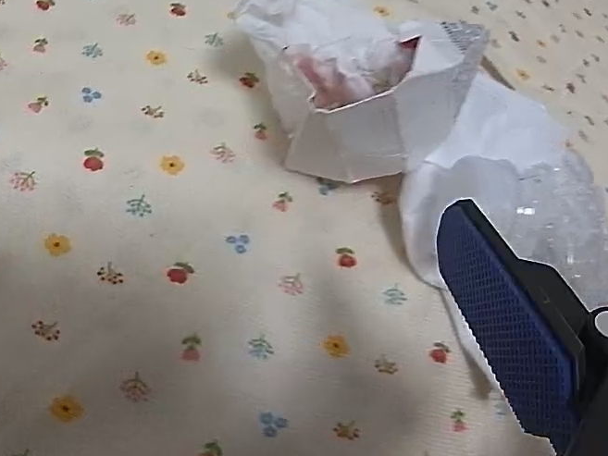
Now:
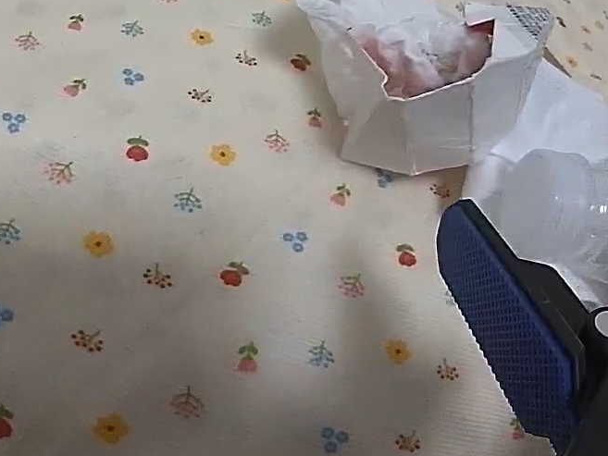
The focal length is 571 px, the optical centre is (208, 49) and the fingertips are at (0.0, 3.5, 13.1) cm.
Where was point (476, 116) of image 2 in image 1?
[402, 126]
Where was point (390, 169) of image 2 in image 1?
[330, 178]
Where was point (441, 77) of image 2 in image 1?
[372, 91]
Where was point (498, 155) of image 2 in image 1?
[433, 163]
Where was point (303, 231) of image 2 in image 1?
[245, 234]
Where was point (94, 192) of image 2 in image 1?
[54, 199]
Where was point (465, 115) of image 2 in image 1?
[391, 125]
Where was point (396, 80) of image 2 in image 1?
[332, 94]
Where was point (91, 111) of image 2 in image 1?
[52, 126]
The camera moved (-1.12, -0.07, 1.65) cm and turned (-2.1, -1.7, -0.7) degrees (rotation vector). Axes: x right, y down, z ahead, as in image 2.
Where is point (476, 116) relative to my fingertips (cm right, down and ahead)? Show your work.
Same point in image 1: (402, 126)
Lens distortion: too large to triangulate
Estimated depth ≈ 14.4 cm
Right of the camera ≈ 7.4 cm
Down from the camera ≈ 1.8 cm
Offset = (right, down, depth) - fingertips = (7.4, 1.8, 14.4) - (0.0, 3.5, 13.1) = (7.4, -1.7, 1.3) cm
Between the fingers? no
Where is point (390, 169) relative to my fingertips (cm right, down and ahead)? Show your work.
Same point in image 1: (330, 178)
Lens distortion: too large to triangulate
Estimated depth ≈ 17.2 cm
Right of the camera ≈ 5.8 cm
Down from the camera ≈ 3.8 cm
Offset = (right, down, depth) - fingertips = (5.8, 3.8, 17.2) - (0.0, 3.5, 13.1) = (5.8, 0.3, 4.1) cm
Between the fingers? no
